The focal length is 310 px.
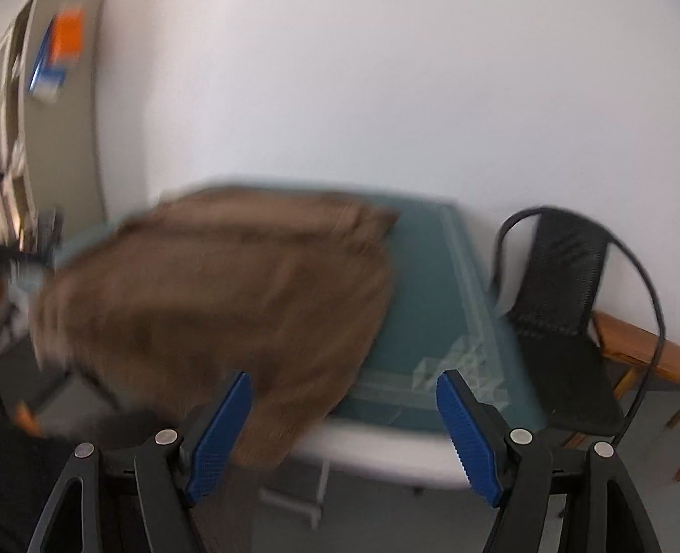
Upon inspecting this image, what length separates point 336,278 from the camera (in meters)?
0.362

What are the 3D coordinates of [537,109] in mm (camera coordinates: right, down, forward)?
(557, -476, 654)

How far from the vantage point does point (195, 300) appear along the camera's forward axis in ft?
0.944

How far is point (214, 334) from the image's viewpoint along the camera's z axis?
24.9 centimetres

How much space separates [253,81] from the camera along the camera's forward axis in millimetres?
810

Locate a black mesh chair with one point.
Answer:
(565, 310)

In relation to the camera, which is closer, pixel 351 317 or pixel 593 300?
pixel 351 317

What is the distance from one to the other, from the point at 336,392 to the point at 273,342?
7.0 centimetres

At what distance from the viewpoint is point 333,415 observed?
20.7cm

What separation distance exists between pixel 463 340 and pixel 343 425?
15.3 centimetres

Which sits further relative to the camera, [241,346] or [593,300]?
[593,300]

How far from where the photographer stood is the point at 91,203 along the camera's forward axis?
3.589ft

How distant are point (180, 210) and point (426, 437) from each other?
1.873ft

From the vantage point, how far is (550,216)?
2.477 ft

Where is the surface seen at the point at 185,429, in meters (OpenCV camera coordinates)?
(-0.042, 0.041, 0.069)

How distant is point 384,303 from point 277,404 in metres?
0.171

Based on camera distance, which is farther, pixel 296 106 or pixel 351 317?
pixel 296 106

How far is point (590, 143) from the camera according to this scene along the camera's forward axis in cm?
64.0
